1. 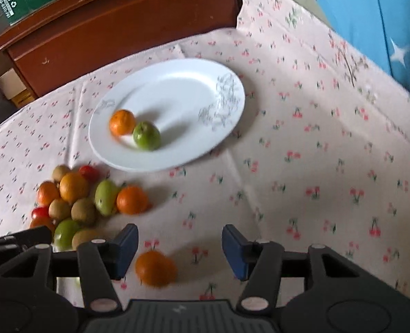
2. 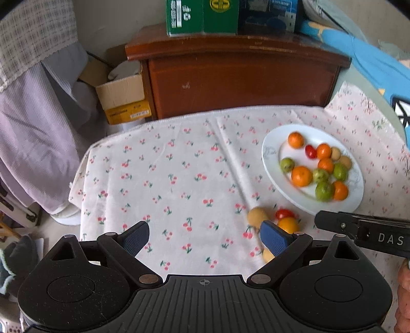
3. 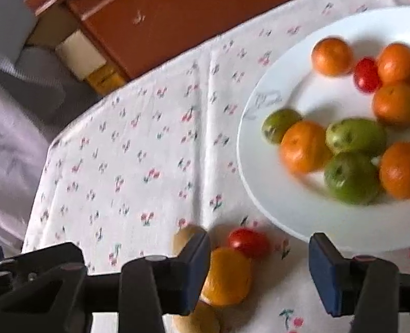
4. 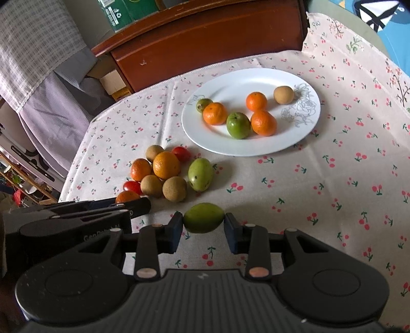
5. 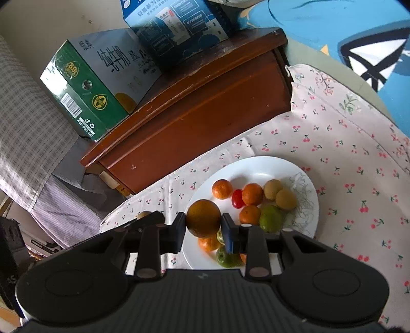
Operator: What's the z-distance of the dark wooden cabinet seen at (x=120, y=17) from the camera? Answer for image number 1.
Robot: ~36.3 cm
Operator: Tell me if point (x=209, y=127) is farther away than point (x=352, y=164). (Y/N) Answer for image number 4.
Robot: Y
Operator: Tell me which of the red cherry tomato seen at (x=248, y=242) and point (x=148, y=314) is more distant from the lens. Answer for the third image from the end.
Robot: the red cherry tomato seen at (x=248, y=242)
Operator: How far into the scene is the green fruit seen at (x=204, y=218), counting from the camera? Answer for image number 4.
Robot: ~13.4 cm
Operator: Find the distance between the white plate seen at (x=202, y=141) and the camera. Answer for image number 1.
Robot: ~26.8 cm
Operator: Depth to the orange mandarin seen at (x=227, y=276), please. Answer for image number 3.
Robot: ~20.7 cm
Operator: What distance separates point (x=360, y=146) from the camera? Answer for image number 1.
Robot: ~23.3 cm
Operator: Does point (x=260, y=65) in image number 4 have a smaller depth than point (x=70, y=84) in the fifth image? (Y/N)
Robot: N
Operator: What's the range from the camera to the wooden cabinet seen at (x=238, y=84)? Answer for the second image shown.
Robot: ~34.2 cm
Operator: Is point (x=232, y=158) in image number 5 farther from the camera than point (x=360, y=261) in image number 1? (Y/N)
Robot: Y
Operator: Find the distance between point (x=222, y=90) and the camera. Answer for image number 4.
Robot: ~30.2 cm
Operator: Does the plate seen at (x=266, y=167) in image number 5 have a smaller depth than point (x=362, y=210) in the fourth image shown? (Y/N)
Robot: N
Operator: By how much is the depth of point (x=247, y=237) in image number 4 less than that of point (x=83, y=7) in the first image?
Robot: 22.9 cm
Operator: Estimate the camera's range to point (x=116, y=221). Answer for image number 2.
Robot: ~23.5 cm
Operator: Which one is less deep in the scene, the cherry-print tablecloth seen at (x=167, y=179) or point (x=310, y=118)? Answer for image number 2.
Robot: the cherry-print tablecloth seen at (x=167, y=179)
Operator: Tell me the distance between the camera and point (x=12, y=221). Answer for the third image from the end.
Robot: ~65.6 cm
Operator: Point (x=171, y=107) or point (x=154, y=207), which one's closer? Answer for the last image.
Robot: point (x=171, y=107)
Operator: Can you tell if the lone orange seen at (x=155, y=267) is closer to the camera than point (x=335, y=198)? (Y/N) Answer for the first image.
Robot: Y
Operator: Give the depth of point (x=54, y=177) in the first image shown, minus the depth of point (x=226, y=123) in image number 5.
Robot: -9.8 cm
